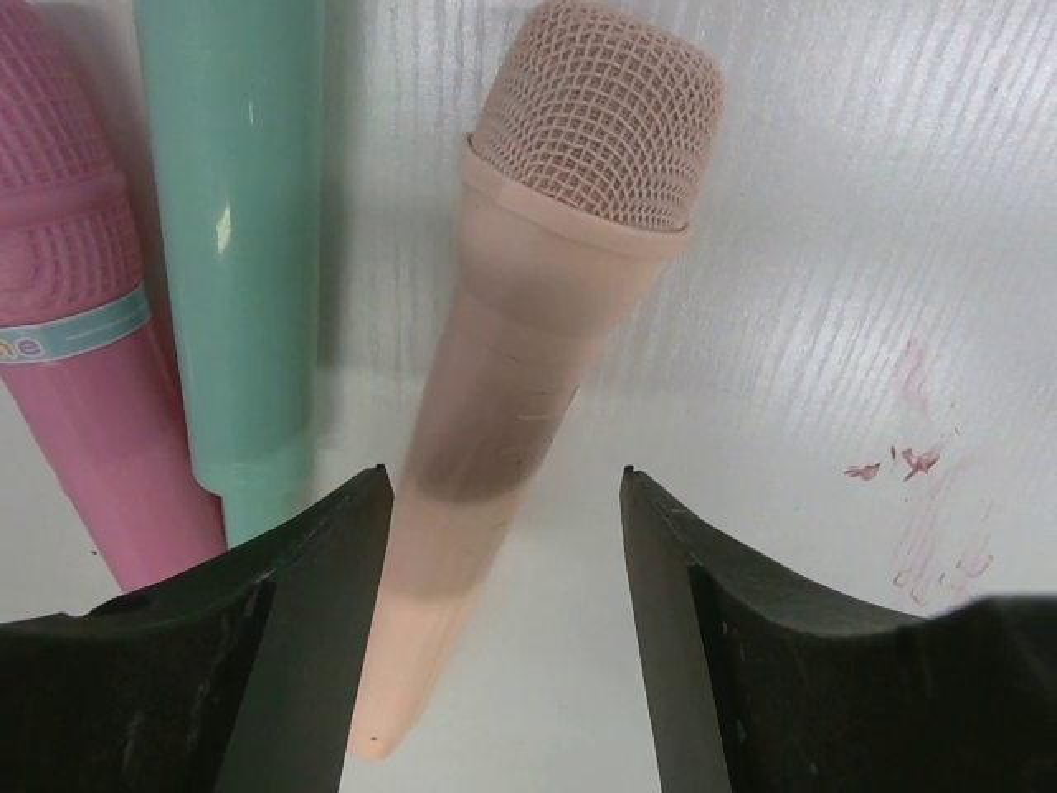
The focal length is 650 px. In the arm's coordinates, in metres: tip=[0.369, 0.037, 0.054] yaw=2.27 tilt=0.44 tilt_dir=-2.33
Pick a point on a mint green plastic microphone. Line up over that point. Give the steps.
Mint green plastic microphone: pixel (233, 66)
Spot straight below the gripper: (505, 485)
Error right in the image ≈ -0.049 m
Error up in the image ≈ 0.087 m
Image right, in the arm's axes = (cos(yaw), sin(yaw)) = (cos(2.27), sin(2.27)) = (-0.644, 0.765)
Image up, in the arm's axes = (-sin(yaw), cos(yaw)) = (-0.765, -0.644)
Move = error right × image right + error up × image up = -0.049 × (-0.644, 0.765) + 0.087 × (-0.765, -0.644) = (-0.035, -0.094) m
Goal = tip + move = (0.369, 0.037) + (-0.035, -0.094) = (0.334, -0.057) m
Distance to move = √((-0.035)² + (-0.094)²) = 0.100 m
Lined up before the move (within 0.02 m)? 0.100 ≥ 0.02, so no
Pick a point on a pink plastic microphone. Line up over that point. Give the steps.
Pink plastic microphone: pixel (86, 375)
Spot straight below the gripper: (505, 485)
Error right in the image ≈ -0.097 m
Error up in the image ≈ 0.024 m
Image right, in the arm's axes = (cos(yaw), sin(yaw)) = (cos(2.27), sin(2.27)) = (-0.644, 0.765)
Image up, in the arm's axes = (-sin(yaw), cos(yaw)) = (-0.765, -0.644)
Move = error right × image right + error up × image up = -0.097 × (-0.644, 0.765) + 0.024 × (-0.765, -0.644) = (0.044, -0.090) m
Goal = tip + move = (0.369, 0.037) + (0.044, -0.090) = (0.413, -0.053) m
Distance to move = √(0.044² + (-0.090)²) = 0.100 m
Lined up before the move (within 0.02 m)? 0.100 ≥ 0.02, so no
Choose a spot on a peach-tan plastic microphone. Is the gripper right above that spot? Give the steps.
Peach-tan plastic microphone: pixel (585, 161)
Spot straight below the gripper: (505, 485)
Error right in the image ≈ 0.017 m
Error up in the image ≈ 0.071 m
Image right, in the arm's axes = (cos(yaw), sin(yaw)) = (cos(2.27), sin(2.27)) = (-0.644, 0.765)
Image up, in the arm's axes = (-sin(yaw), cos(yaw)) = (-0.765, -0.644)
Move = error right × image right + error up × image up = 0.017 × (-0.644, 0.765) + 0.071 × (-0.765, -0.644) = (-0.065, -0.033) m
Goal = tip + move = (0.369, 0.037) + (-0.065, -0.033) = (0.304, 0.004) m
Distance to move = √((-0.065)² + (-0.033)²) = 0.073 m
Lined up (within 0.02 m)? 0.073 ≥ 0.02, so no
